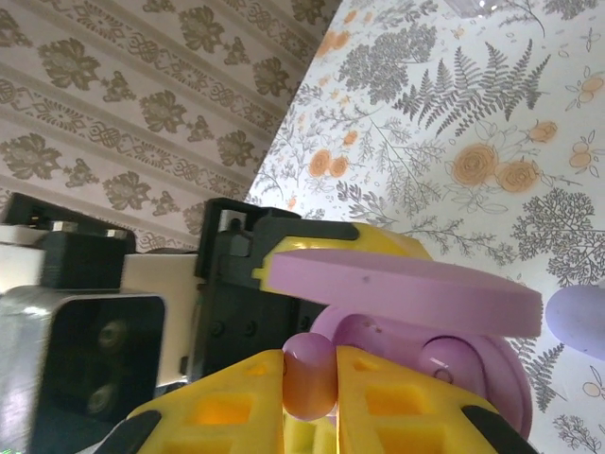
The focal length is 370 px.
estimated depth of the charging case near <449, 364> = 8.4 cm.
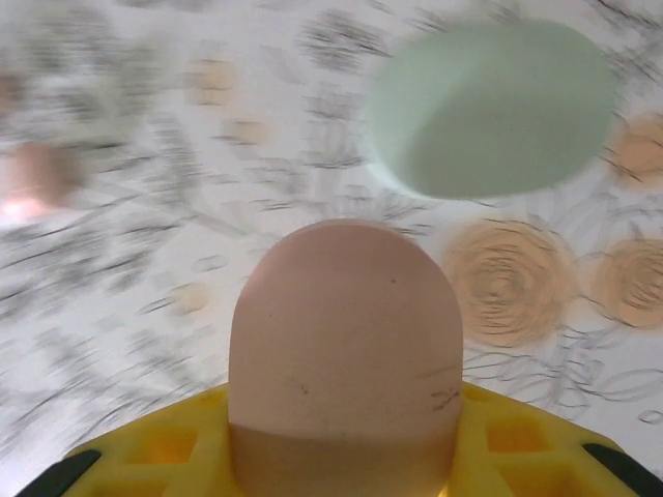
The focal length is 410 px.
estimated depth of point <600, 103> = 11.5 cm.
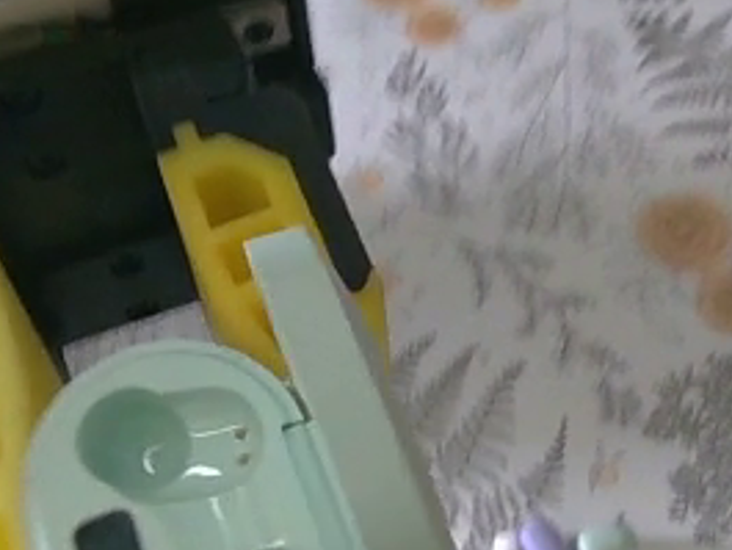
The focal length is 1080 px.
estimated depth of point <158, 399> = 15.8 cm.
